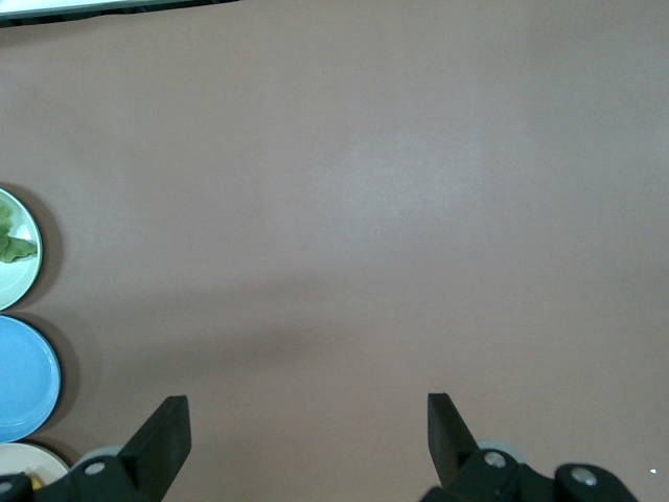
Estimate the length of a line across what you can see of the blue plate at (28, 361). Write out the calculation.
Physical size ≈ 16.3 cm
Opposite edges: (30, 326), (30, 433)
Size in the image = 433 - 326 = 107 px
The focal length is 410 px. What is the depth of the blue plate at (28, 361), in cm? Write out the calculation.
Depth = focal length · physical size / size in the image = 410 · 16.3 / 107 = 62.5 cm
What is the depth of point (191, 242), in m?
0.626
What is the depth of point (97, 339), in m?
0.636
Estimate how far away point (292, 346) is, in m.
0.637
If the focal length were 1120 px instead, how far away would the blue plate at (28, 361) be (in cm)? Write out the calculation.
Depth = focal length · physical size / size in the image = 1120 · 16.3 / 107 = 170.6 cm
